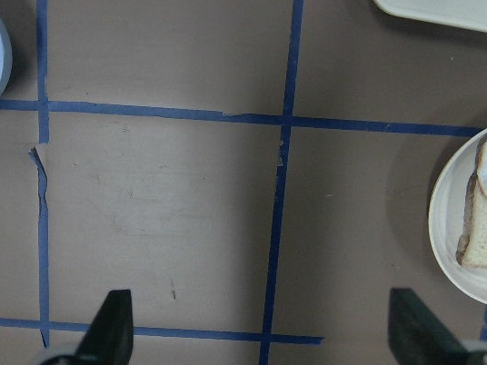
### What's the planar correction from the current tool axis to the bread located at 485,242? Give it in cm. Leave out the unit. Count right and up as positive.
+24.8, -6.6

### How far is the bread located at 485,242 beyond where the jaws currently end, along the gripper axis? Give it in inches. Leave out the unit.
10.2

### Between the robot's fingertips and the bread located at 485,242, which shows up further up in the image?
the bread located at 485,242

